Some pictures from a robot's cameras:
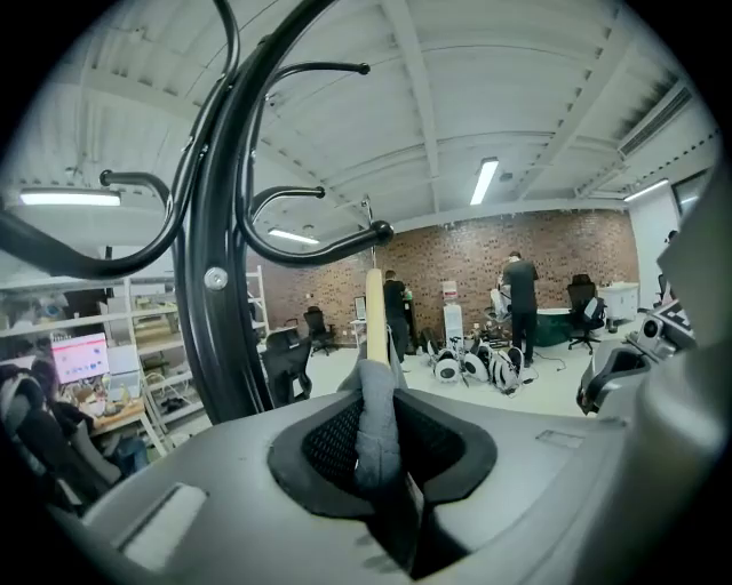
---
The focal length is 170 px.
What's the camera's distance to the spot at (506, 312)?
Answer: 6.9 ft
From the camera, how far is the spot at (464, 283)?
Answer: 9.6 ft
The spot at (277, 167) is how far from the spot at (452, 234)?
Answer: 9.6 ft
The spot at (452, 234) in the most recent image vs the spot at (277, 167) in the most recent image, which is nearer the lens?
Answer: the spot at (277, 167) in the most recent image
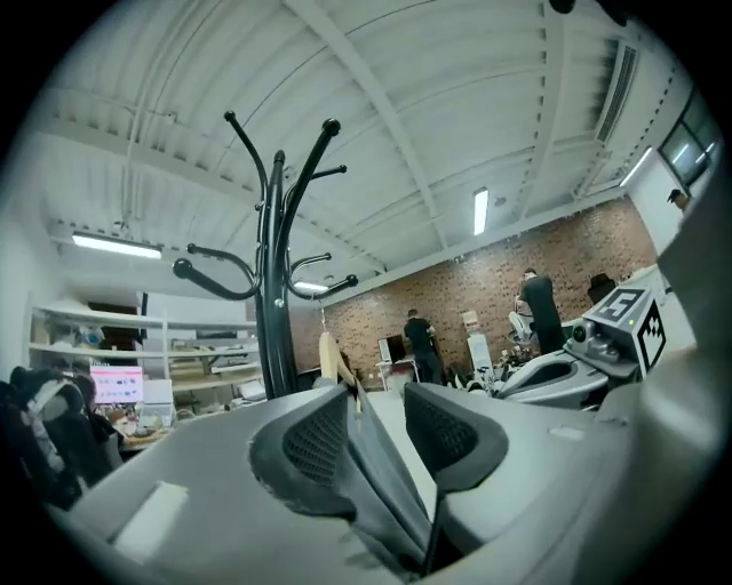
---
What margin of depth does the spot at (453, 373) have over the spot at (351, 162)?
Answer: 4.1 ft
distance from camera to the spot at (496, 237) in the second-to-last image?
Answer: 8.6 ft
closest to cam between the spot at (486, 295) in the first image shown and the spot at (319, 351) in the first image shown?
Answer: the spot at (486, 295) in the first image shown
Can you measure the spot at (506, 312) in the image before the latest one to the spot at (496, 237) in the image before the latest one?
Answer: 4.8 ft
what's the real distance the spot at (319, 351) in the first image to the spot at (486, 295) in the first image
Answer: 12.2 ft
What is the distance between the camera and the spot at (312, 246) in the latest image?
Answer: 8.4 ft
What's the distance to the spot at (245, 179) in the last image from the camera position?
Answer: 4.0 ft
